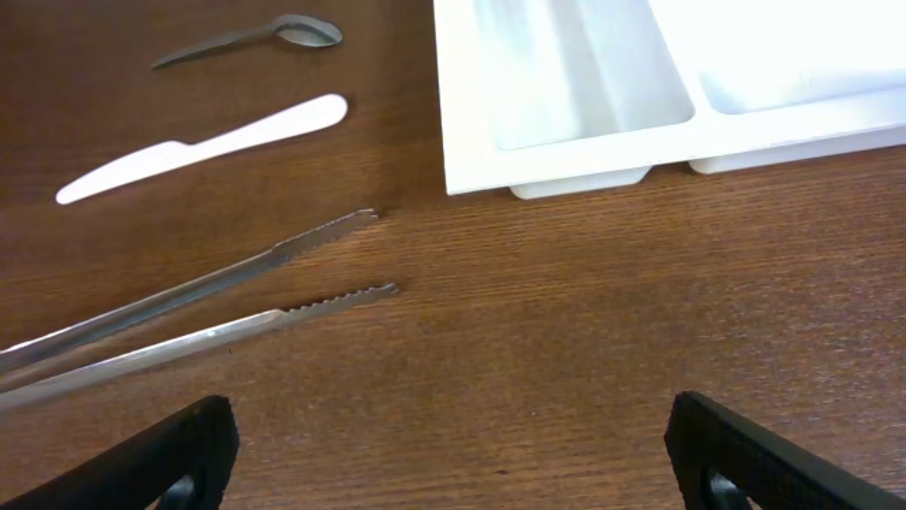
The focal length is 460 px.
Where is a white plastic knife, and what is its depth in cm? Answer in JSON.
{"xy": [313, 115], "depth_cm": 25.6}
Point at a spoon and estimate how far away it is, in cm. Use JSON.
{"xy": [309, 33], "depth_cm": 28.8}
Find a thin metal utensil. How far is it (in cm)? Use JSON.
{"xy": [272, 319], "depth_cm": 20.3}
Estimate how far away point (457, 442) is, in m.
0.168
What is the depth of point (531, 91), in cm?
24.0
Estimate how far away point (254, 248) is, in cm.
22.3
